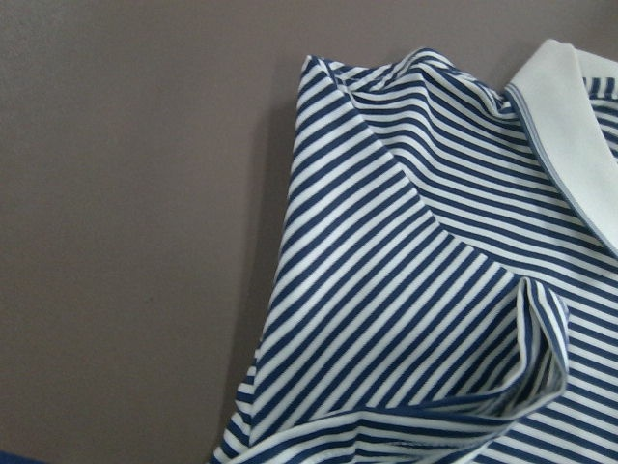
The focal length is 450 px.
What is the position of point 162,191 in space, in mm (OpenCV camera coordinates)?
(-59, -17, 181)

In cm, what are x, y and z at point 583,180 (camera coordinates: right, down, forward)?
(12.8, -2.5, 20.9)

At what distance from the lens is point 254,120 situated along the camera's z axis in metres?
0.197

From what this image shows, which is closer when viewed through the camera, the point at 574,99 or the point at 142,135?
the point at 142,135

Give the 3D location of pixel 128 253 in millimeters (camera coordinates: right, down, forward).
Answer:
(-69, 7, 171)

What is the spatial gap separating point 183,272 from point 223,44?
0.107m

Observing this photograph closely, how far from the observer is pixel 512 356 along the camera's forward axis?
6.88 inches

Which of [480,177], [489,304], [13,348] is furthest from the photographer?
[480,177]

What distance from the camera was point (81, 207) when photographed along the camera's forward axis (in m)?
0.173

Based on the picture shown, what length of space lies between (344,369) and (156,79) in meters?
0.144

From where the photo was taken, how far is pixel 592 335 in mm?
189

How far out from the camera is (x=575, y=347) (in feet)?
0.610

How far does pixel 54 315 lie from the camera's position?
6.32 inches

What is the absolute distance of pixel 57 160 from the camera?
17.7cm

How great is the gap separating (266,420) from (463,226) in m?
0.115

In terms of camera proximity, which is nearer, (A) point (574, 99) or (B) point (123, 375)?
(B) point (123, 375)

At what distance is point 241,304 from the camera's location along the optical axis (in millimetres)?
173

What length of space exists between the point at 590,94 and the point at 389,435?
0.193 meters

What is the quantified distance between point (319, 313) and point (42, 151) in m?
0.126

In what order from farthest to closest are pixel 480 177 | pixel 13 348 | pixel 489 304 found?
pixel 480 177, pixel 489 304, pixel 13 348

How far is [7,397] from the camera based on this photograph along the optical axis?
0.495 feet

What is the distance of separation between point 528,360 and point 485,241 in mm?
52
